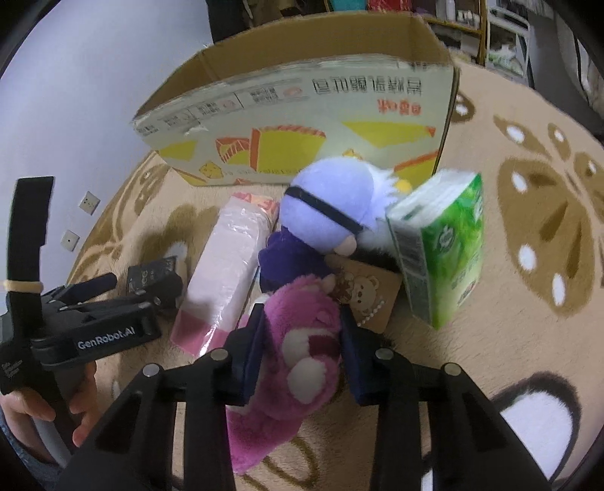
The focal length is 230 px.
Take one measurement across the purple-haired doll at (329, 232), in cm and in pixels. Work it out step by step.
Real size ≈ 5.3 cm
Edge pixels: (281, 203), (355, 249)
Apparent size = sqrt((355 - 281)^2 + (249 - 203)^2) = 87 px
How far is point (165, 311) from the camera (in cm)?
17.6
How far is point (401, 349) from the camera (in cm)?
12.7
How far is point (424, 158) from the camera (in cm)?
13.0
